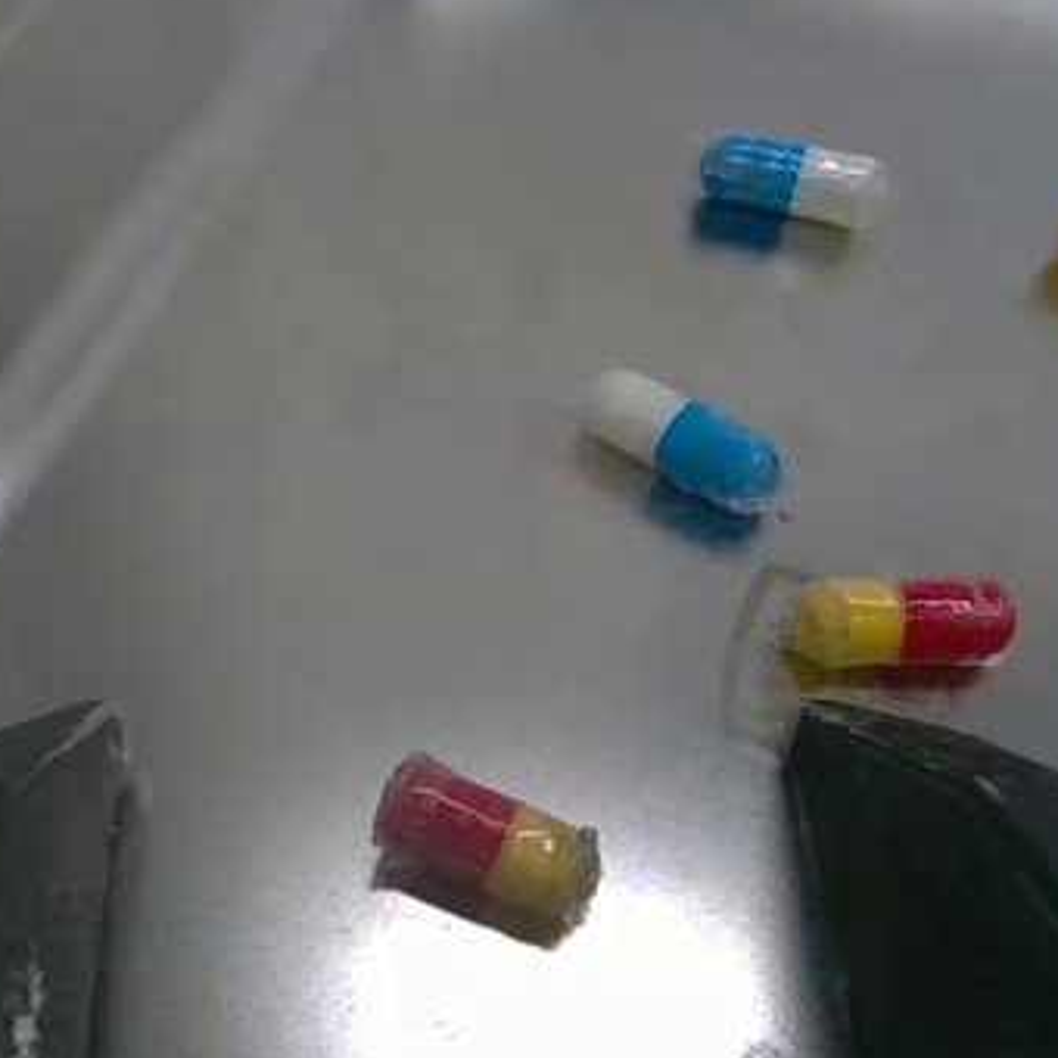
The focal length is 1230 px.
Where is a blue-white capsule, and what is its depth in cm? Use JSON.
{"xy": [763, 172], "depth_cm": 14.2}
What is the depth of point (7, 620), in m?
0.115
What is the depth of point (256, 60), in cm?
15.9
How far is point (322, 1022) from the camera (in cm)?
9.3
